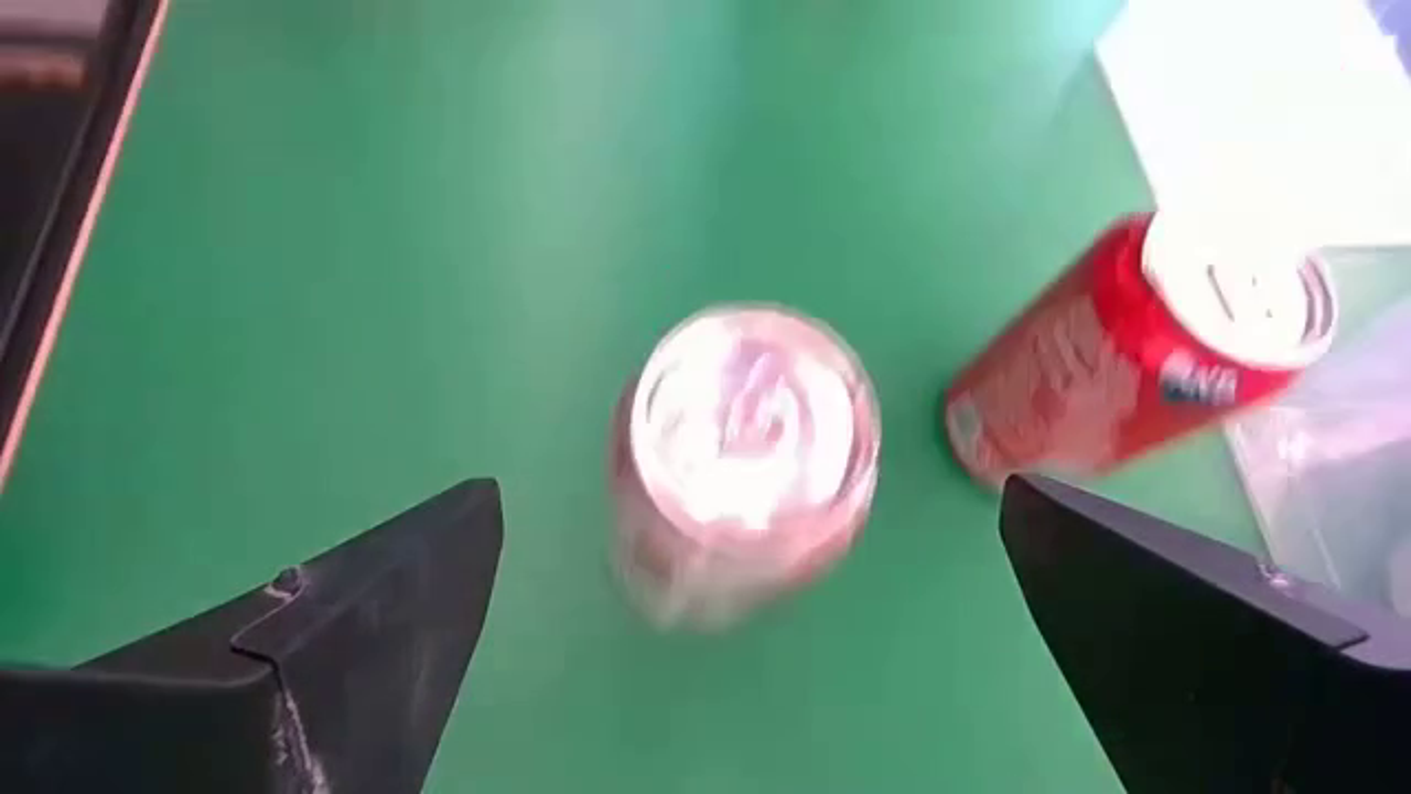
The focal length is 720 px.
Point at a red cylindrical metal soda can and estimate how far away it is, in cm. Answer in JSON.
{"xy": [1178, 327], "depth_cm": 18.9}
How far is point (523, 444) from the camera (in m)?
0.275
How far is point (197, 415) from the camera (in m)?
0.262
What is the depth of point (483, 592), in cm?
9.9
